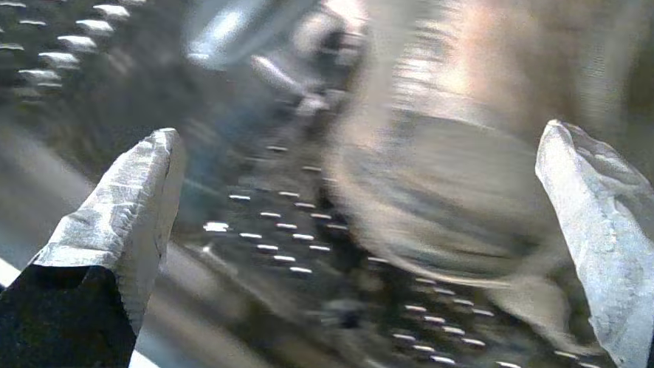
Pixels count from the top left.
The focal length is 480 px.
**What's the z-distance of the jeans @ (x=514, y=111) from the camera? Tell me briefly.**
Roughly 15.4 cm from the viewpoint.

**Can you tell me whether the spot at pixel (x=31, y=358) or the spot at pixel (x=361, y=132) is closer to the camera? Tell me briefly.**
Looks like the spot at pixel (x=31, y=358).

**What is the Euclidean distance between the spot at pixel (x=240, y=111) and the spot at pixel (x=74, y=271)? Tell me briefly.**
It comes to 19.7 cm.

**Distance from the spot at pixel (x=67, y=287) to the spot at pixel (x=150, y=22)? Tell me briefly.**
~20.6 cm

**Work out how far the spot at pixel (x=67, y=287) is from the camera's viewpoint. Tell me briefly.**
It's 7.4 cm away.

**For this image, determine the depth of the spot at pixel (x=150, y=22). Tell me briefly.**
24.5 cm from the camera.

